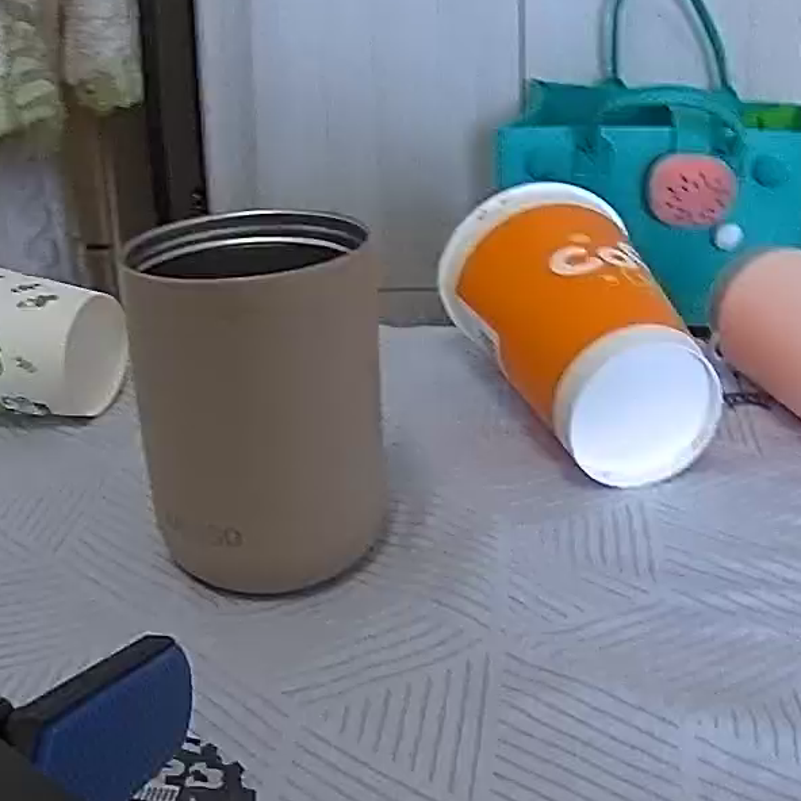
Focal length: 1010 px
Operator: On a mirror-reversed display of this view, which side of the tan tumbler would the orange cup show up on, right or left?
Robot: left
Operator: If a function returns true when its first argument is nearer the camera, does `check(the orange cup, the tan tumbler)` return true?
Robot: no
Operator: If a cover slid in from the right edge of the image, would the tan tumbler be hidden after or before the orange cup?
Robot: after
Operator: With a depth crop keeping only points closer than some threshold, which of the orange cup or the tan tumbler could be kept while the other is removed?
Robot: the tan tumbler
